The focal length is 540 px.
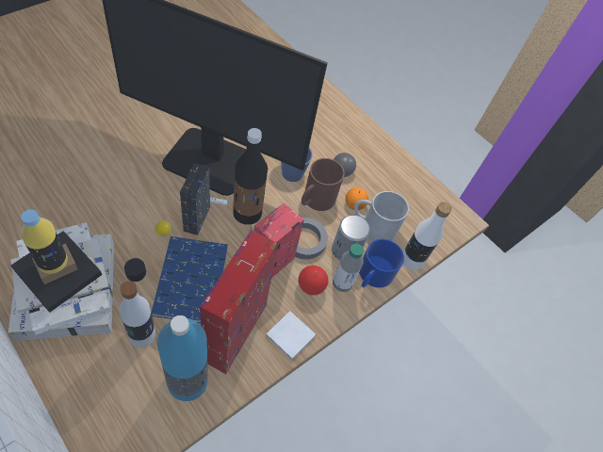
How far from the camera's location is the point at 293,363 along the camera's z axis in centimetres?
119.3

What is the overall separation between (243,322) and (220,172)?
519mm

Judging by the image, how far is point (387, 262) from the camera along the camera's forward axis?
1367mm

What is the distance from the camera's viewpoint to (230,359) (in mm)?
1118

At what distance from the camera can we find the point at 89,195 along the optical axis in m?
1.359

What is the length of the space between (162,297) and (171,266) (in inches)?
3.29

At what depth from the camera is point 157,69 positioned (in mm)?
1266

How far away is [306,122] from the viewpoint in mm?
1202

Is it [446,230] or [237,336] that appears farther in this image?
[446,230]

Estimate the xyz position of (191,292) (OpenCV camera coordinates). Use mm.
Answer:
(-256, 155, 1235)

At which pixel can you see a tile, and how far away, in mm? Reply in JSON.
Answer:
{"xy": [290, 334], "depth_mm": 1218}

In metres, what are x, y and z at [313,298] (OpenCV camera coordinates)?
(0.027, 0.172, 1.288)

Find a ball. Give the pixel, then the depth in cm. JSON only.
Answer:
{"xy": [347, 163], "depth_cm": 145.4}

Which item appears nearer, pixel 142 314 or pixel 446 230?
pixel 142 314

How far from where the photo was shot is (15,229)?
1.276 m

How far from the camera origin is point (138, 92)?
53.64 inches

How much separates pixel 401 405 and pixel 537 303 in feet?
2.636

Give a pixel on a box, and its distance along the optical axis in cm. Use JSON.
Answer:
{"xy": [283, 233], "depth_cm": 116.7}

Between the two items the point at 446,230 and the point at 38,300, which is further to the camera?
the point at 446,230

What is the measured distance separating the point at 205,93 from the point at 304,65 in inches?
11.63

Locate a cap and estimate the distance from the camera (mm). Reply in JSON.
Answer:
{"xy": [135, 269], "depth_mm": 1230}
